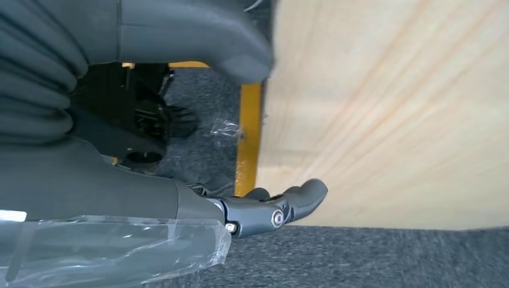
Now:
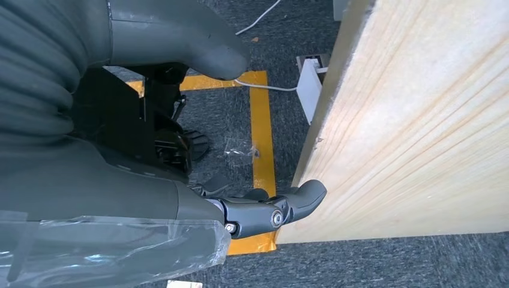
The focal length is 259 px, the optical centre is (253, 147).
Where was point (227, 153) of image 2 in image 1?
[214, 133]
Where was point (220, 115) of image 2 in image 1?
[210, 95]
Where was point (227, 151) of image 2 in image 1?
[214, 131]
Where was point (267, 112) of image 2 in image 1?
[257, 96]
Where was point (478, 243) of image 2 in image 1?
[441, 239]
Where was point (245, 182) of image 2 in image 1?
[229, 162]
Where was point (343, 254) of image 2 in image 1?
[315, 238]
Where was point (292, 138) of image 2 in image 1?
hidden
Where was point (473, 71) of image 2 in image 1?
[383, 61]
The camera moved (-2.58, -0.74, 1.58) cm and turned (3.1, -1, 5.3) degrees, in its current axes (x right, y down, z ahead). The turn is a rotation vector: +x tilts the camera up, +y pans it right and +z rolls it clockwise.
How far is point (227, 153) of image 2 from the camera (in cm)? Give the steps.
Same point in image 1: (214, 133)
Lens distortion: small
Without the rotation = (214, 133) rotated by (-3.1, 1, -5.3) degrees = (218, 150)
Parallax in x = 218 − 227 = -9 px, too small to triangulate
Depth by eye ≈ 65.8 cm
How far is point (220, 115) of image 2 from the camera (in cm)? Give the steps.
Same point in image 1: (210, 95)
Lens distortion: small
Without the rotation = (210, 95) rotated by (-3.1, 1, -5.3) degrees = (211, 113)
Parallax in x = 211 − 220 = -9 px, too small to triangulate
Depth by eye ≈ 68.8 cm
